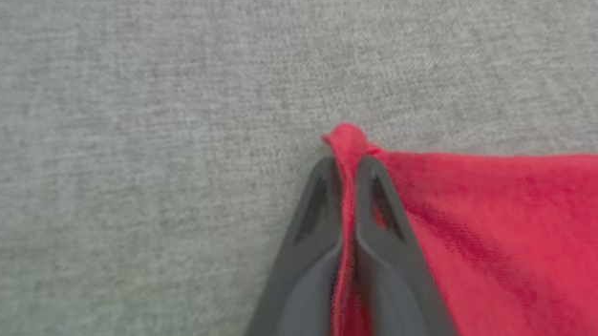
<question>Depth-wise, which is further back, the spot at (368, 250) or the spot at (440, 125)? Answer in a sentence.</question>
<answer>Measured from the camera, the farther of the spot at (368, 250) and the spot at (440, 125) is the spot at (440, 125).</answer>
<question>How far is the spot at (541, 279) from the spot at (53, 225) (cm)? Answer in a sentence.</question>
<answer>A string stretched from the spot at (541, 279) to the spot at (53, 225) would measure 9.3 centimetres.</answer>
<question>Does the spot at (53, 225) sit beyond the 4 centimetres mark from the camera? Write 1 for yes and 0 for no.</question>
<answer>1</answer>
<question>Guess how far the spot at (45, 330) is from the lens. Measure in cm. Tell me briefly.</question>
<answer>The spot at (45, 330) sits 8.8 centimetres from the camera.</answer>
